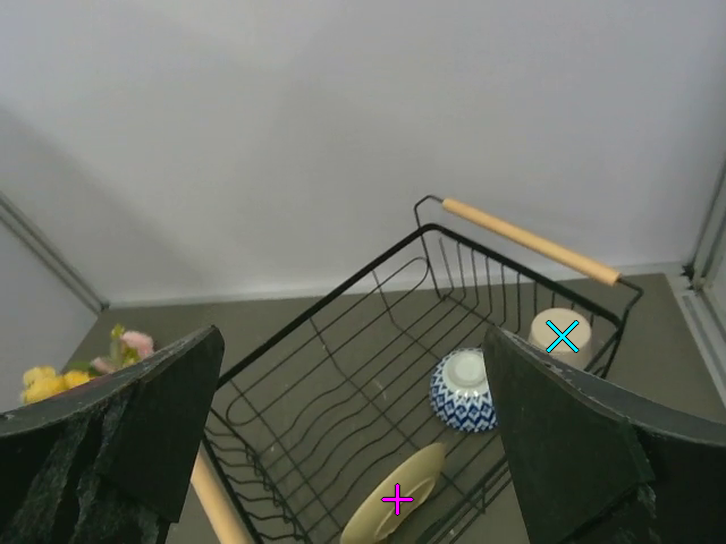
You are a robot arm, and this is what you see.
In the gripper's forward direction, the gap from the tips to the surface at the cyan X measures 18.1 centimetres.
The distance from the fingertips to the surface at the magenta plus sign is 37.0 centimetres.
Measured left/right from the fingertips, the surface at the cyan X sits 22.3 centimetres right.
